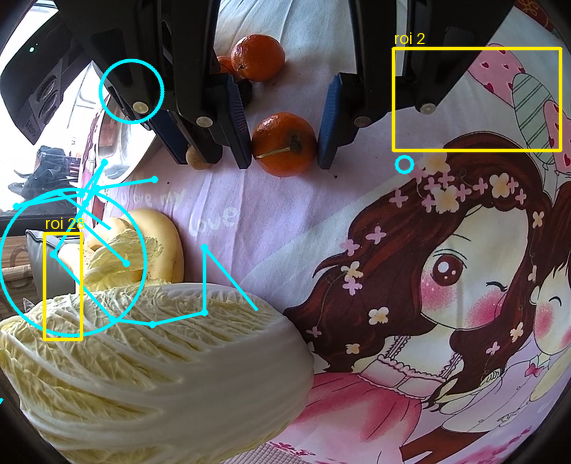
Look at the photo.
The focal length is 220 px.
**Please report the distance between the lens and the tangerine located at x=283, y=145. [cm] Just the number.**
10.7

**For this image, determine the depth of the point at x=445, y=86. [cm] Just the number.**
5.1

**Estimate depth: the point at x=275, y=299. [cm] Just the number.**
14.6

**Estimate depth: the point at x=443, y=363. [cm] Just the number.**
9.1

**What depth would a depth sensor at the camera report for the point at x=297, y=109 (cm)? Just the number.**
13.5

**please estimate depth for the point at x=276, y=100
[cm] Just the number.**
14.1

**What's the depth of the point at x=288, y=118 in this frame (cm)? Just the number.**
10.9

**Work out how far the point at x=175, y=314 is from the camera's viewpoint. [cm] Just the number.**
7.8

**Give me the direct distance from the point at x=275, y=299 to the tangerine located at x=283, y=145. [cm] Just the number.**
10.2

